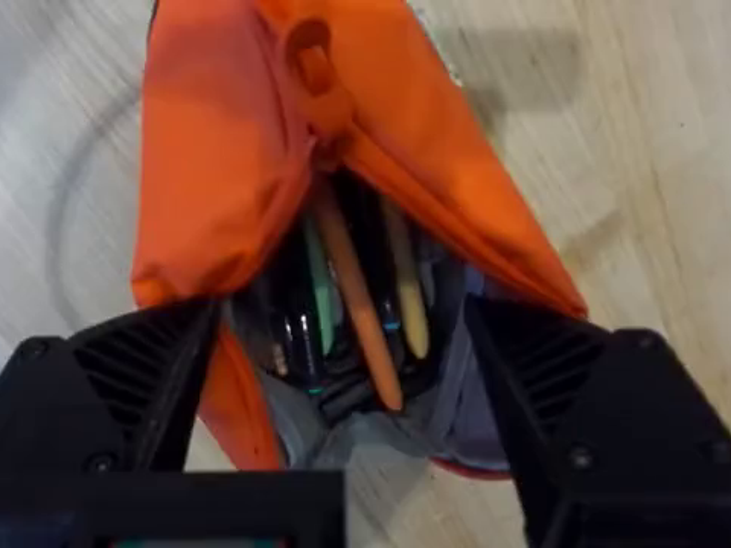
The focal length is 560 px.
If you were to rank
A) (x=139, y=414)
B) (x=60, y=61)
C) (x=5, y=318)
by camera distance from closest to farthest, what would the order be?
(x=139, y=414), (x=60, y=61), (x=5, y=318)

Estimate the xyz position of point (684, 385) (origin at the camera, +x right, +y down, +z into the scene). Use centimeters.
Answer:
(7.1, 2.5, 12.8)

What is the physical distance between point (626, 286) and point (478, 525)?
15.3 centimetres

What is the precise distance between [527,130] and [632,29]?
5.7 centimetres

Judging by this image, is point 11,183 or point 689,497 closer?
point 689,497

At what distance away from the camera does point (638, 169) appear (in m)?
0.26

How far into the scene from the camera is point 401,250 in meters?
0.22

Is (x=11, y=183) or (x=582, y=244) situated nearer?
(x=11, y=183)

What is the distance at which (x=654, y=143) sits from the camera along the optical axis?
251 millimetres

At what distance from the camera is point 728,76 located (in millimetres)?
245

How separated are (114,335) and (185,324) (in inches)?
0.79

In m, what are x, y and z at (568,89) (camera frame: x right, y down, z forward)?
(0.085, -0.078, 0.238)

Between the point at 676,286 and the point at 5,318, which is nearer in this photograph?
the point at 5,318

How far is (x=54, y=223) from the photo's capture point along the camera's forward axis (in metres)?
0.23

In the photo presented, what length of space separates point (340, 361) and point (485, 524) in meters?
0.15

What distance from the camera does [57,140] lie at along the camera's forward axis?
218 millimetres

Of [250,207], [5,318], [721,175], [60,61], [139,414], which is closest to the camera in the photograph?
[139,414]

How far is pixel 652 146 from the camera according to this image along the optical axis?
25.2cm

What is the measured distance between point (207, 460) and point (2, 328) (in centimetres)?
11.6

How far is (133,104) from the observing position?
217 mm

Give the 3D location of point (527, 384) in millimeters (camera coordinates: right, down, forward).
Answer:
(39, 27, 139)

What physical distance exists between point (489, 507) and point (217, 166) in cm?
24.2

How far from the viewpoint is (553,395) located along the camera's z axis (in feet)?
0.45
